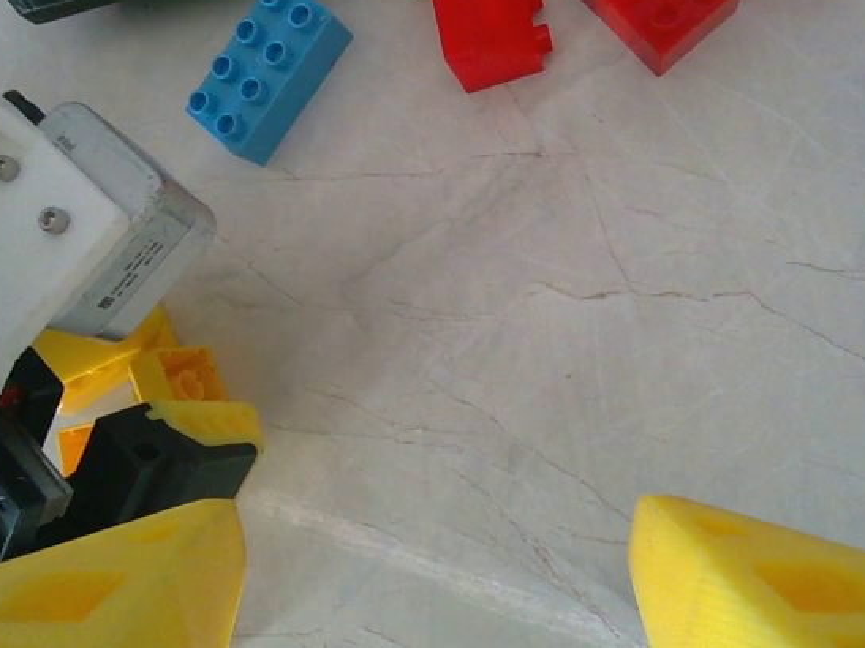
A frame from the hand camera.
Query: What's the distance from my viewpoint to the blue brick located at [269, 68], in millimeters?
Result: Roughly 231 millimeters.
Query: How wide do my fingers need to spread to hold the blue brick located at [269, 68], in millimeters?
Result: Around 36 millimeters across.
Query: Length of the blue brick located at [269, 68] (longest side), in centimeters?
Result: Best guess, 6.3 centimeters.
